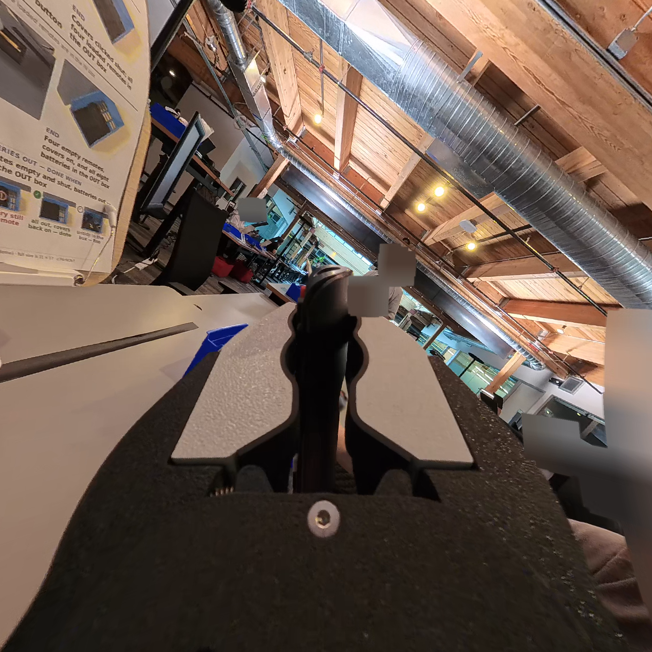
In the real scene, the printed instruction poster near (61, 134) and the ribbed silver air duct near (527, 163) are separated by 282 centimetres, point to point.
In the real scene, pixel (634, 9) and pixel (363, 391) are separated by 308 centimetres, point to point.
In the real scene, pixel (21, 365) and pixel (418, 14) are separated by 383 centimetres, point to point.
